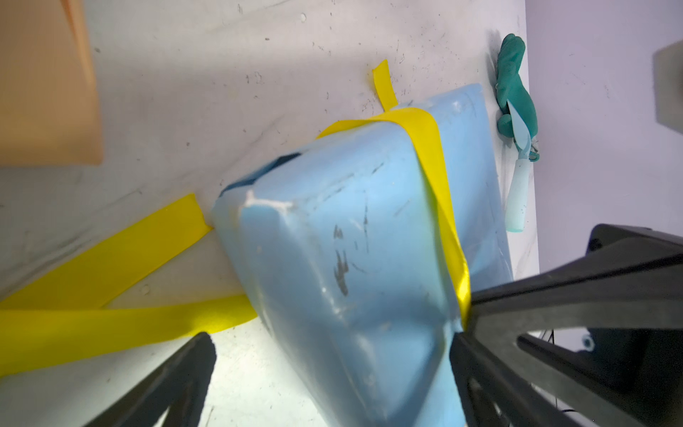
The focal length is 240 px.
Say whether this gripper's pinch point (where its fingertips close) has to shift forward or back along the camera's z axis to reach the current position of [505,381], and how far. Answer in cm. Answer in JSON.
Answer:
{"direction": "back", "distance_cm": 2.5}

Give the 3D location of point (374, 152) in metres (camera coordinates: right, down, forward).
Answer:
(0.012, -0.018, 0.077)

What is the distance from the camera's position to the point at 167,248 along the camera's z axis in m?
0.106

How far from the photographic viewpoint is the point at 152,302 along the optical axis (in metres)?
0.103

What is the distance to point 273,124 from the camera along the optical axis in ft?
0.453

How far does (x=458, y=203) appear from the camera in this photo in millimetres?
105

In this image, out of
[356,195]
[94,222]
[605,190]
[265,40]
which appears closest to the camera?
[356,195]

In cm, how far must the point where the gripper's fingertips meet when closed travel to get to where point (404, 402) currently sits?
3.0

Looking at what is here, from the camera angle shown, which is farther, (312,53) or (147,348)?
(312,53)

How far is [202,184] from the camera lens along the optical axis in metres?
0.115

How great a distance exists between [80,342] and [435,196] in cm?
14.0

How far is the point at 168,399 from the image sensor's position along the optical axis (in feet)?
0.216

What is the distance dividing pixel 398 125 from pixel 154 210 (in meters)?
0.107

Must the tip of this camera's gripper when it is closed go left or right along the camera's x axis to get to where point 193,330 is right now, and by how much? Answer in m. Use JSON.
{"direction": "left", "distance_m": 0.066}

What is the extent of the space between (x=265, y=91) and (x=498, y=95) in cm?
37.0

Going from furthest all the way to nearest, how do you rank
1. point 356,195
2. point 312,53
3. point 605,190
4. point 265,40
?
point 605,190 > point 312,53 > point 265,40 > point 356,195

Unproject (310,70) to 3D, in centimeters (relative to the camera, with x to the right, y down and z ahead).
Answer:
(-1.7, -8.5, 15.4)

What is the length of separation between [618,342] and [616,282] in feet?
0.106

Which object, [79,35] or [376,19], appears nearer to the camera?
[79,35]

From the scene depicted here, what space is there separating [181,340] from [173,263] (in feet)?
0.110

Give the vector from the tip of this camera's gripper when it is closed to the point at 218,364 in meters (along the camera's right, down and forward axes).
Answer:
(-0.058, 0.021, 0.023)

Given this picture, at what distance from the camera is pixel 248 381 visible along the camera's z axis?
12.7 cm

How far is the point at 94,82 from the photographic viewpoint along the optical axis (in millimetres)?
92

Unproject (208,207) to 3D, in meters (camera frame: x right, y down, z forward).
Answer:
(-0.062, -0.002, 0.117)

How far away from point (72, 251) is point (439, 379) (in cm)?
14.9

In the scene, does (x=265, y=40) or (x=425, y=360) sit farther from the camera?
(x=265, y=40)

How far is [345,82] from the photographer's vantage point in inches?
6.82
